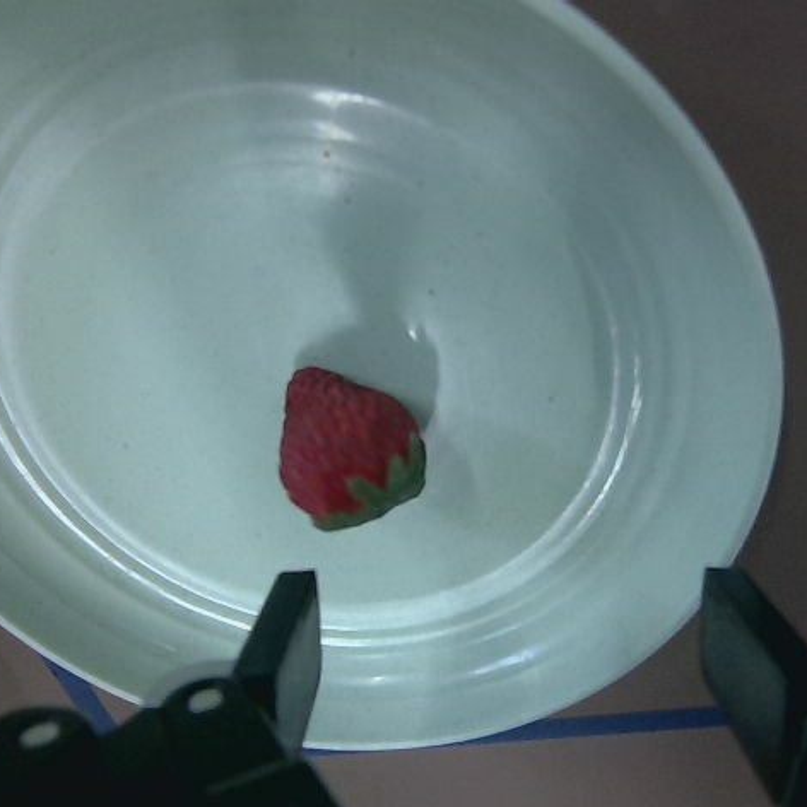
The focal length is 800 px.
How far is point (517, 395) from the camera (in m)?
0.181
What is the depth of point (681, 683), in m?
0.238
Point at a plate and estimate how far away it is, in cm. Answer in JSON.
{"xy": [163, 206], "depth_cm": 16.3}
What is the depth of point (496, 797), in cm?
27.7
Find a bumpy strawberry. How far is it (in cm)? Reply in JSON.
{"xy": [349, 445], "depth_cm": 17.1}
